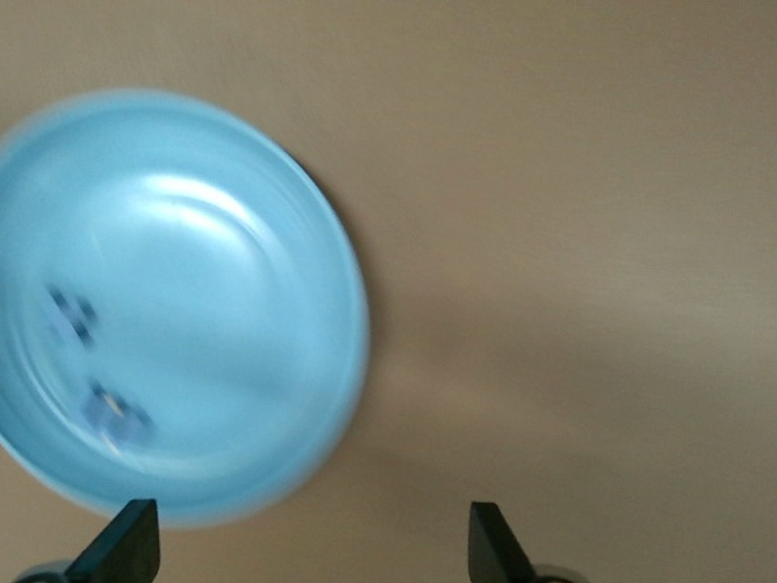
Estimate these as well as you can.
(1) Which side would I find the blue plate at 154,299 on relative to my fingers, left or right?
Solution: left
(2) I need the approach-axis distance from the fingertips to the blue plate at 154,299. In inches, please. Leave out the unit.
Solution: 4.1
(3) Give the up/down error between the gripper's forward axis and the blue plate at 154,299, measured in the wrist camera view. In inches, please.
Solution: 2.7 up
